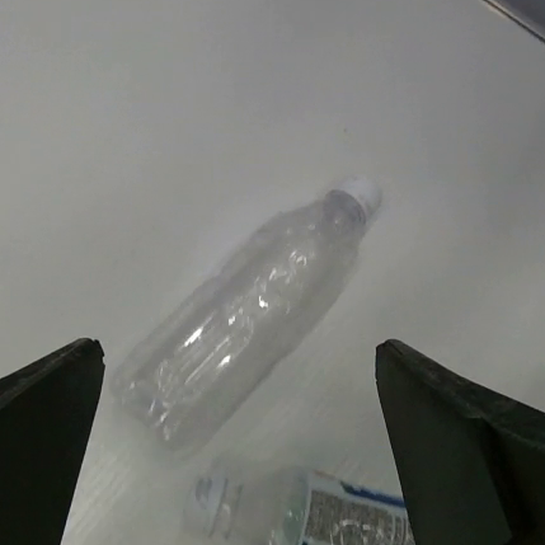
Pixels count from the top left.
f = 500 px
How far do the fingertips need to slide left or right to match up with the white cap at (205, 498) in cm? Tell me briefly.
About 2.2 centimeters to the left, I think.
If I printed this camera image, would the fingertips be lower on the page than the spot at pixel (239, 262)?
Yes.
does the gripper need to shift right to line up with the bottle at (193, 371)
No.
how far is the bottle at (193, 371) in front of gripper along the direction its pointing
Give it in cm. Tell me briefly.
About 7.9 centimeters, forward only.
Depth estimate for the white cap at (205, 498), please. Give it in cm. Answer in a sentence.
It's about 26.2 centimeters away.
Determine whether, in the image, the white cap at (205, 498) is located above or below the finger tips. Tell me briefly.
In the image, the white cap at (205, 498) is below the finger tips.
